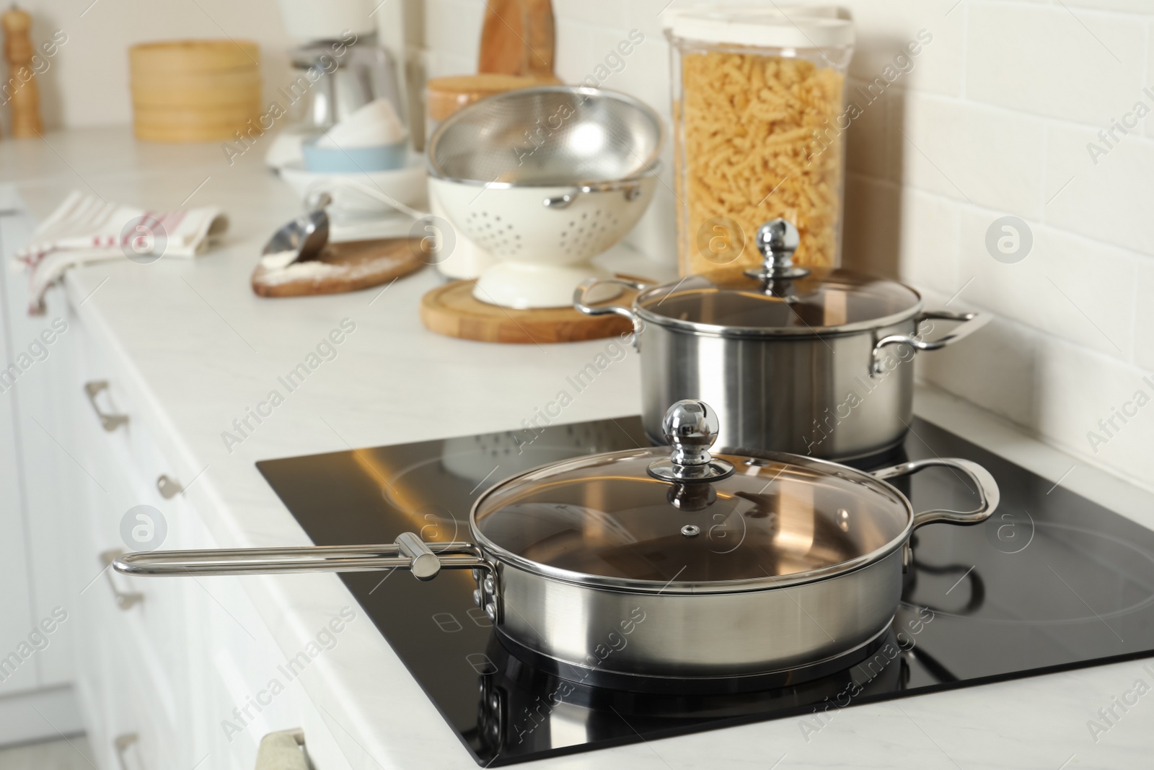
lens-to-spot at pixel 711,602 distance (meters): 1.0
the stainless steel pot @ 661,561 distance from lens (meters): 1.0
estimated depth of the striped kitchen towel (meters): 1.9
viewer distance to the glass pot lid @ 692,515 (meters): 1.1
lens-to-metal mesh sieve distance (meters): 1.7
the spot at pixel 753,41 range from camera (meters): 1.5
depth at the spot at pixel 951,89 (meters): 1.4
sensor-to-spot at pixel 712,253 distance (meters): 1.6
